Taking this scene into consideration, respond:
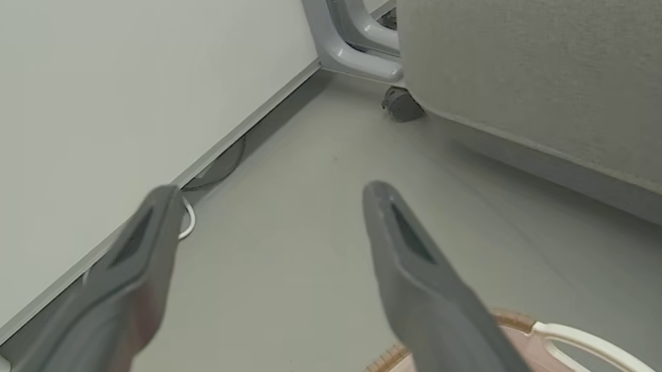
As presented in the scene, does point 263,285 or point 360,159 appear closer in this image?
point 263,285

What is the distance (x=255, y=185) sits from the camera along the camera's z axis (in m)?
0.762

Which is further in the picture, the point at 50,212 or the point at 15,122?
the point at 50,212

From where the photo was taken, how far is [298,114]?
2.800 ft

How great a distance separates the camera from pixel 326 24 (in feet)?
2.596

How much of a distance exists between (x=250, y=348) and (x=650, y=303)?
0.422 metres

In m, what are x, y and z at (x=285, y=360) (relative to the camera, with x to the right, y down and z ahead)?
(-0.052, 0.197, 0.560)

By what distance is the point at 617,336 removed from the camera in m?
0.499

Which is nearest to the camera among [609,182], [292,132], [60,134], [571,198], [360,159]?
[609,182]

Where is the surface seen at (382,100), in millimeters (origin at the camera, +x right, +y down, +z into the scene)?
(87, -145, 824)

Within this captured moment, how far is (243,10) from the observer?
67.2cm

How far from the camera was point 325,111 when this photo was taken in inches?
33.16

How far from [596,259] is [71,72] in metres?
0.620

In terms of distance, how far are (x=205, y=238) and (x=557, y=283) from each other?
45.6 centimetres

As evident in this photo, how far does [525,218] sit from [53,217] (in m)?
0.579

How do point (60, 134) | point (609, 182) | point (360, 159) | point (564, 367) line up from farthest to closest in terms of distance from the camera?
point (360, 159) > point (60, 134) > point (609, 182) > point (564, 367)

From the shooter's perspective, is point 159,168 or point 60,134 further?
point 159,168

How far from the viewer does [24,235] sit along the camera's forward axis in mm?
564

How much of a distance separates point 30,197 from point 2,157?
6.2 centimetres

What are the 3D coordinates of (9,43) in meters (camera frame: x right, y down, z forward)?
(-0.337, -0.150, 0.473)

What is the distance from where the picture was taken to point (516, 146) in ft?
1.795

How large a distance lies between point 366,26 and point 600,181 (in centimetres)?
47.9

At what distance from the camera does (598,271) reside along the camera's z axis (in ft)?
1.790
